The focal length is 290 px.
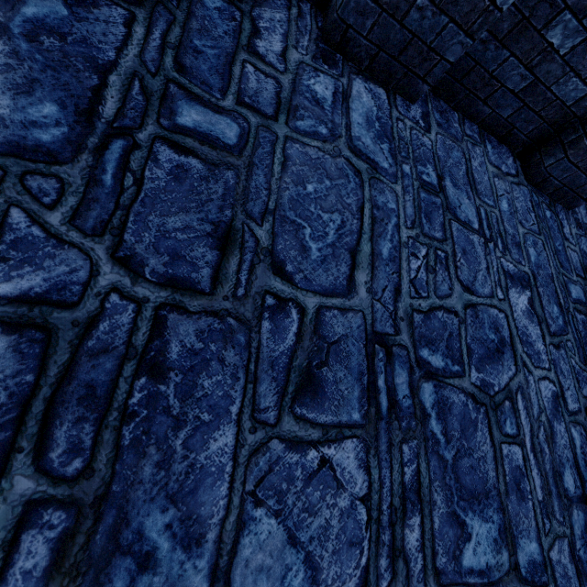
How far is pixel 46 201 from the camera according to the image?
106 cm

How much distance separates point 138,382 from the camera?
1.03 metres

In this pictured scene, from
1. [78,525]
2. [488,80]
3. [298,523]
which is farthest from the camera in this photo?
[488,80]

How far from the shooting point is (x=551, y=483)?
76.2 inches

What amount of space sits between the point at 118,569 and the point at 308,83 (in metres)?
2.59

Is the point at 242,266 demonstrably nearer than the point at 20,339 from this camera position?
No

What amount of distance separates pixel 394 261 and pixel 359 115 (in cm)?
117

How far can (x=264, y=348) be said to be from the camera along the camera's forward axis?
1.28 metres

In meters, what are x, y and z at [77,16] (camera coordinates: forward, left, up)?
(1.33, 0.98, 1.26)

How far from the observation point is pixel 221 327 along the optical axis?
4.01 feet

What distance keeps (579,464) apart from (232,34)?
3.77 metres

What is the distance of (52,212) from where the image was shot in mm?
1060

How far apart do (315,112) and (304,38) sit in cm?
68

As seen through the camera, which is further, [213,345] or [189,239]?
[189,239]

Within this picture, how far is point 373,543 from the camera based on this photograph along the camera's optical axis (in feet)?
4.11

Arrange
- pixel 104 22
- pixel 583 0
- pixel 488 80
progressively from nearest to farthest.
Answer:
pixel 104 22
pixel 583 0
pixel 488 80

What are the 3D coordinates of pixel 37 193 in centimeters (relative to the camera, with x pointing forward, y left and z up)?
(105, 92, 36)

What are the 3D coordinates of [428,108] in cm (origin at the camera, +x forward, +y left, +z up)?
(273, -126, 172)

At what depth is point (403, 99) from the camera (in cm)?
255

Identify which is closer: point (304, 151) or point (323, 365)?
point (323, 365)

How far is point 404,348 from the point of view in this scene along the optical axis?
5.51 feet

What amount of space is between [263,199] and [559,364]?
9.12ft

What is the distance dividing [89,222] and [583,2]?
12.0 ft
